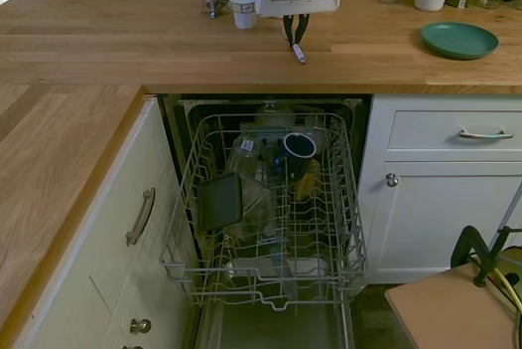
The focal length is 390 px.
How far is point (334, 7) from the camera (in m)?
0.935
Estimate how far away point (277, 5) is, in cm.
89.5
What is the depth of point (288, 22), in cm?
94.5
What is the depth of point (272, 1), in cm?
88.5
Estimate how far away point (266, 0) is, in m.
0.879
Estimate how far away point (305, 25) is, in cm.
96.3
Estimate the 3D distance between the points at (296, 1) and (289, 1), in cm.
1.7
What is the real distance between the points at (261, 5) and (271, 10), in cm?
2.8
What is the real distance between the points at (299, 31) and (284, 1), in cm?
10.1
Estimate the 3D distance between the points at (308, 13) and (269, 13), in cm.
9.8
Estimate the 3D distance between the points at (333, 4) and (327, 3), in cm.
1.6
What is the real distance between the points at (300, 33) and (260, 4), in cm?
13.9
